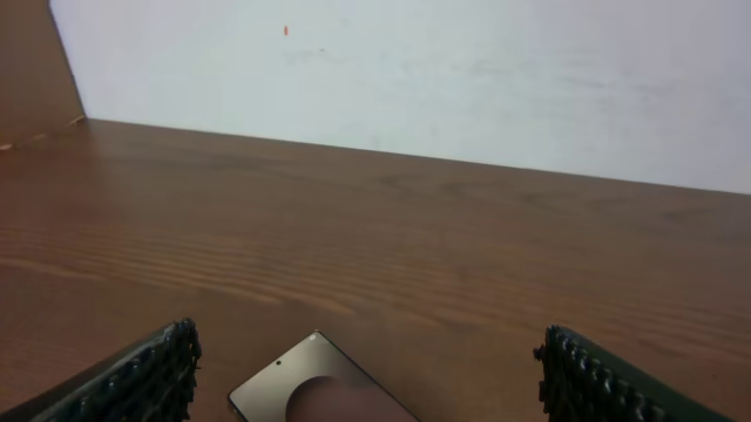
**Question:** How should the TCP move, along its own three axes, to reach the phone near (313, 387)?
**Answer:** left by 0.042 m, down by 0.141 m and forward by 0.102 m

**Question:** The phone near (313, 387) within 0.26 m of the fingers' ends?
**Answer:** yes

